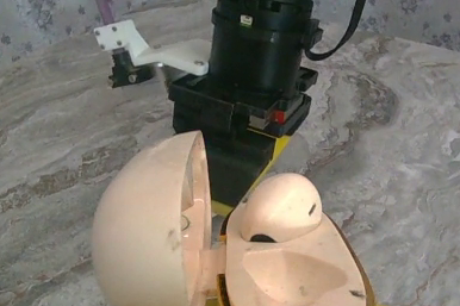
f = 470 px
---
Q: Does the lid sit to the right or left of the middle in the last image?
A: left
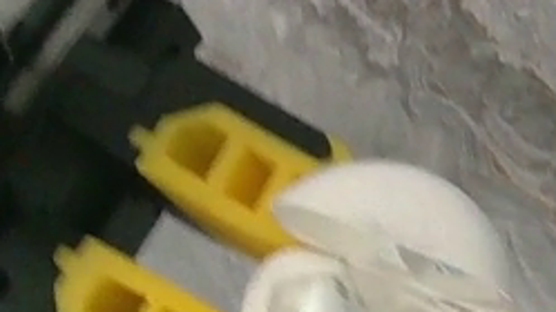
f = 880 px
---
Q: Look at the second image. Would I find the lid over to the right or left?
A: right
